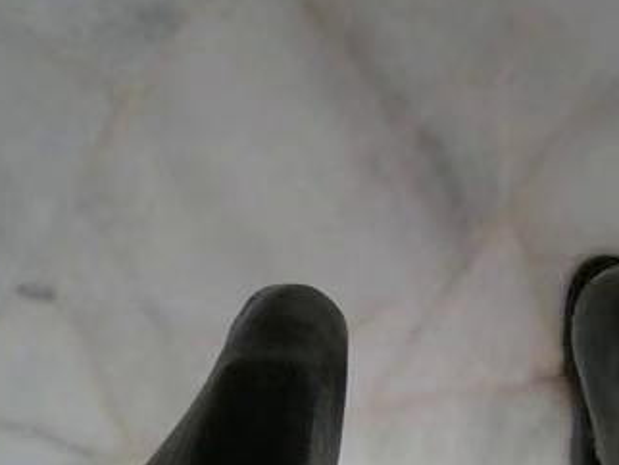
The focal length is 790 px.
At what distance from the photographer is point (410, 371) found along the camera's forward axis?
631 millimetres

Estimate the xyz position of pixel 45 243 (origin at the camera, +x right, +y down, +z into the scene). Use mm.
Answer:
(-223, 10, 700)

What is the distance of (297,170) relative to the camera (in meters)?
0.645

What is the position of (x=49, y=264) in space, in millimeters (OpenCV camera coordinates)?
(-220, 28, 701)

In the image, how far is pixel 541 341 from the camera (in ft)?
1.988

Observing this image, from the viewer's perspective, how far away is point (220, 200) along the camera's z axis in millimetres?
662

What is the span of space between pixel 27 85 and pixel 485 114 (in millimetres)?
381

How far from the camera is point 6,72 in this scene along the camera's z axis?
69.8 cm

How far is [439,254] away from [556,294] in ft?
0.325

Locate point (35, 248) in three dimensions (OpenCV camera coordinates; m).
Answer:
(-0.231, 0.015, 0.703)

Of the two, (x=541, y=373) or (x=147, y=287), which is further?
(x=147, y=287)

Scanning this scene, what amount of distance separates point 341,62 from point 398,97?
5.4 centimetres

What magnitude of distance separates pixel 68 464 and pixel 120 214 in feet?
0.745

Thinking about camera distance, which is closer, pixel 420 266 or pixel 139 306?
pixel 420 266

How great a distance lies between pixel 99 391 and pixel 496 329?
0.347 meters

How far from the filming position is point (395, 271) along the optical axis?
63.1 cm

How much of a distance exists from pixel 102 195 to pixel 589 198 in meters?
0.400

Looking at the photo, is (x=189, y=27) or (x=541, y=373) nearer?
(x=541, y=373)

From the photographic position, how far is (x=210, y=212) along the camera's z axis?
0.665m

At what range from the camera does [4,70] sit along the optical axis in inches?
27.51

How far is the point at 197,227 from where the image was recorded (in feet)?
2.193
